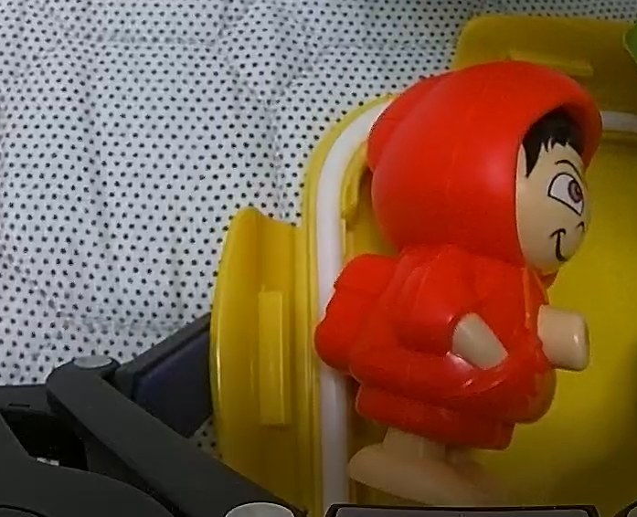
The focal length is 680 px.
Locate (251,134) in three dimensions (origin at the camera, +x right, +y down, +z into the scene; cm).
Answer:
(-2.1, -3.8, 21.3)

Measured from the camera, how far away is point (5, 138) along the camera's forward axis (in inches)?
7.89

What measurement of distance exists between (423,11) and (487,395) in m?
0.168

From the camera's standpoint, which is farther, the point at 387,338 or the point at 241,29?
the point at 241,29

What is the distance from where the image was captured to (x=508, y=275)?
11.6cm

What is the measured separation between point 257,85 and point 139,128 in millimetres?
41

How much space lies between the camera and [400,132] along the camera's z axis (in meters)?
0.128

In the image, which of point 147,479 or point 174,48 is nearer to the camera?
point 147,479

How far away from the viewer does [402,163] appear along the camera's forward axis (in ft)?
0.412

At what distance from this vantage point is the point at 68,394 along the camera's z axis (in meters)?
0.096

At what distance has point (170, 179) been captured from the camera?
0.206 m

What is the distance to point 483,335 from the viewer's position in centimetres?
11.0

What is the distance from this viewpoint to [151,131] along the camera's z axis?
0.208 meters

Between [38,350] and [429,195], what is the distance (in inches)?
5.06

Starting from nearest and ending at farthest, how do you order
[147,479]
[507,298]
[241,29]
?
[147,479], [507,298], [241,29]

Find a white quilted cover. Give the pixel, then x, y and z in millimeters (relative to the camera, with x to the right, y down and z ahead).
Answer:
(1, 9), at (-115, -80, 210)

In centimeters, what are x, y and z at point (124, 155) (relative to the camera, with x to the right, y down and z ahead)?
(-6.1, -3.0, 20.5)

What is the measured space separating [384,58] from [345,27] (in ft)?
0.059
